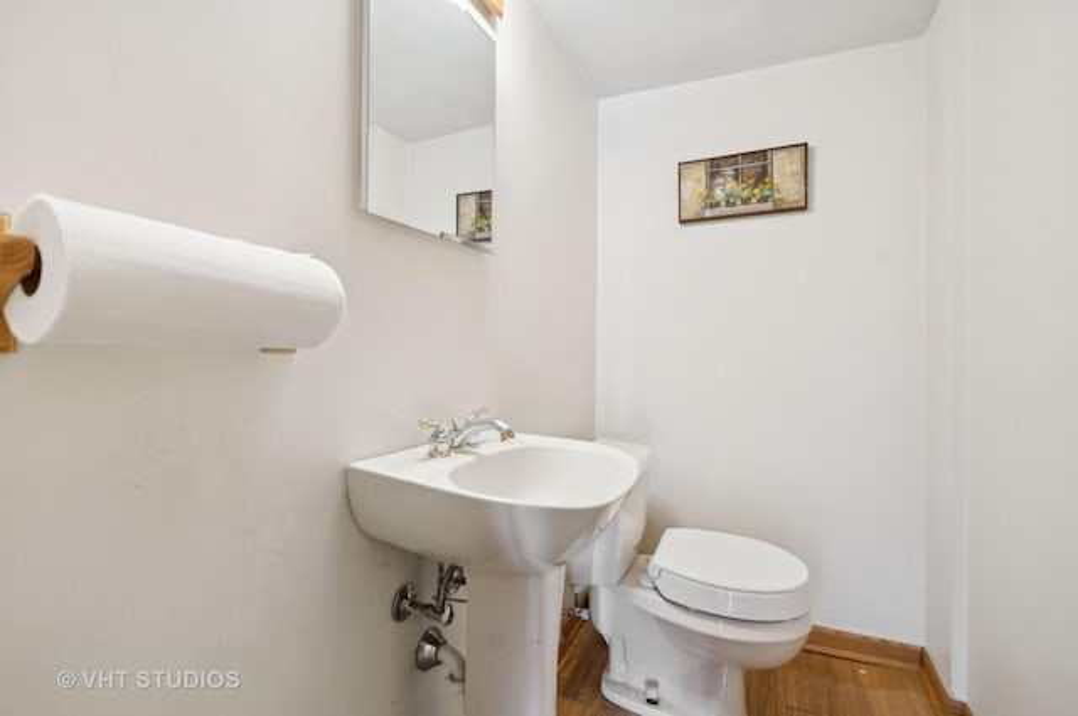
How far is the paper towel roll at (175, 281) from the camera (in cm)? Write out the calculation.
Endpoints: (10, 293), (346, 300)
Real span: about 31.4 cm
Span in pixels = sqrt((346 - 10)^2 + (300 - 293)^2) = 336 px
Focal length: about 480 px
Depth = focal length * real span / span in pixels = 480 * 31.4 / 336 = 44.9 cm
